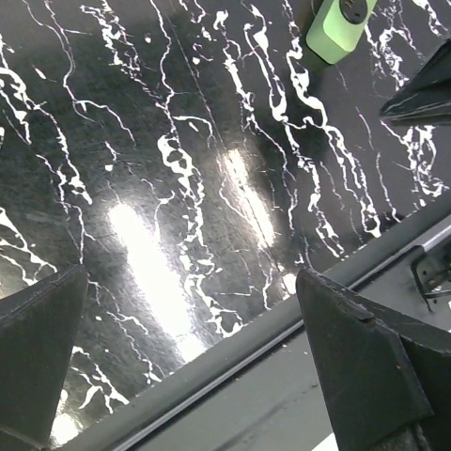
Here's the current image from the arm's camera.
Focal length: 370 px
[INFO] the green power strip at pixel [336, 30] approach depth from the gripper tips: 31.9 cm
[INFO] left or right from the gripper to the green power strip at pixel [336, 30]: Right
